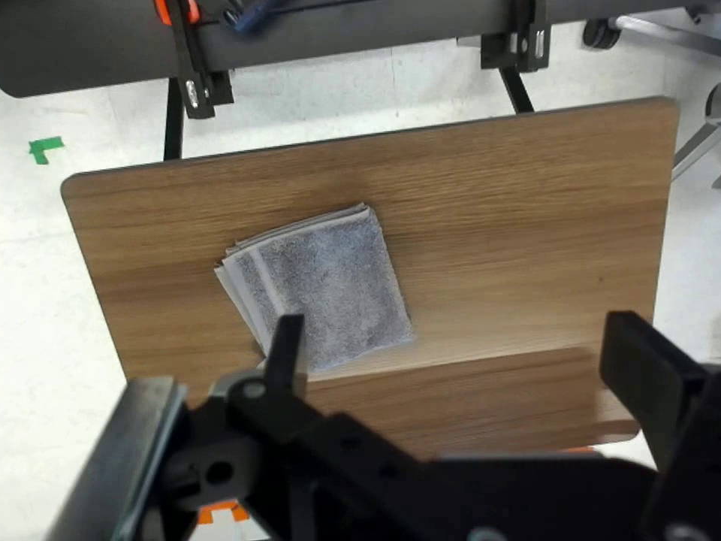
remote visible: no
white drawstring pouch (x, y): not visible
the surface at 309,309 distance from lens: 23 inches
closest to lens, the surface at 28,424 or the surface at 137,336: the surface at 137,336
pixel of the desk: 522,219
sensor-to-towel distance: 23 inches
